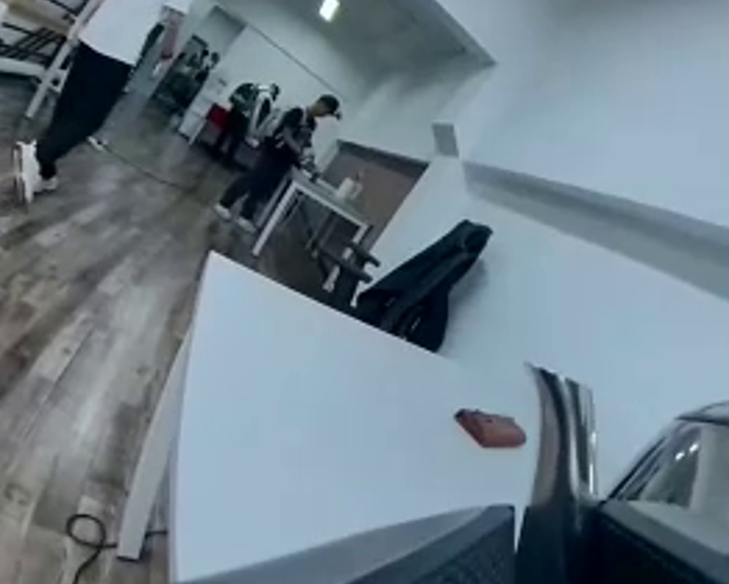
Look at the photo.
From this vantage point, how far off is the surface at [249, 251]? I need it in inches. 154.7 in
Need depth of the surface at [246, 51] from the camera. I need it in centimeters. 559.3 cm
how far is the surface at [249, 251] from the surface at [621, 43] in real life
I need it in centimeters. 327.2 cm
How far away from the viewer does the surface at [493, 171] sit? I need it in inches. 86.0 in
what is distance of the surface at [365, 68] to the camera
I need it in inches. 227.0 in
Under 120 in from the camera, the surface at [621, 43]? Yes
